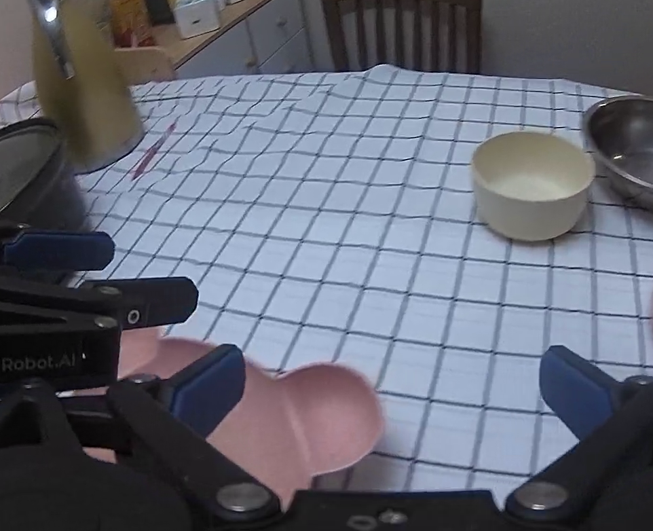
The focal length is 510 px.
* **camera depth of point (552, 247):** 41.5 cm
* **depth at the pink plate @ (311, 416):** 30.4 cm
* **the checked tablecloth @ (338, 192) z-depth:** 52.9 cm
